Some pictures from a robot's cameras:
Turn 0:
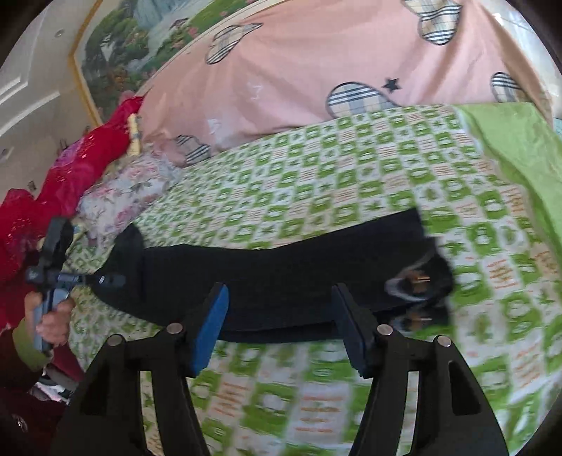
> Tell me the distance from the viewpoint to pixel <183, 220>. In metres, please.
approximately 0.481 m
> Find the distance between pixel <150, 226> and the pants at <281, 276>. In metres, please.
approximately 0.494 m
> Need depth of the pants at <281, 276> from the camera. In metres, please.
approximately 0.229 m
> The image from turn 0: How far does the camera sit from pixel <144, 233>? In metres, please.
approximately 0.533 m
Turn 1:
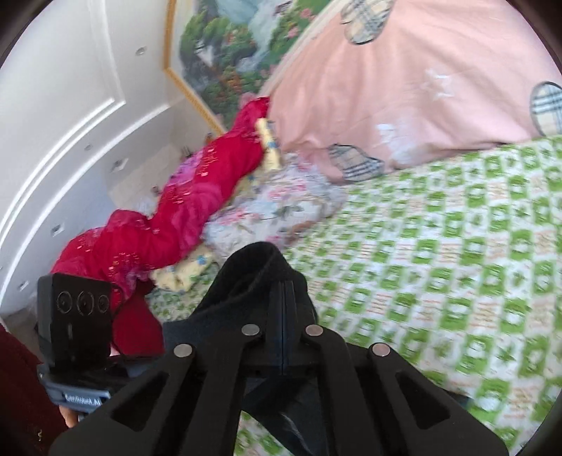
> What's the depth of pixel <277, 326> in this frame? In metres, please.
approximately 0.084 m
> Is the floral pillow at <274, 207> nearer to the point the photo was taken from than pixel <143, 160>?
yes
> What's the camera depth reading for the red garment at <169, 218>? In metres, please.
approximately 0.624 m
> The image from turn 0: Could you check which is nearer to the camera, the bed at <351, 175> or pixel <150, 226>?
the bed at <351, 175>
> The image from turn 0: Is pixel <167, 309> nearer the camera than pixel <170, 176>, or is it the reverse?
pixel <167, 309>
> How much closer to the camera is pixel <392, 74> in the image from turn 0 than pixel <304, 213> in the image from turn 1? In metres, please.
0.238 m
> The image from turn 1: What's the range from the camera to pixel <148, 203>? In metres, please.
approximately 2.698 m
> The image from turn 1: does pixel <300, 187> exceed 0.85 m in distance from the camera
no
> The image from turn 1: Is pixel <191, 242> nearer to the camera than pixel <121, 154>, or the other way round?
pixel <191, 242>
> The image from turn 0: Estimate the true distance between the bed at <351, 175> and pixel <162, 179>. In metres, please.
approximately 0.662 m
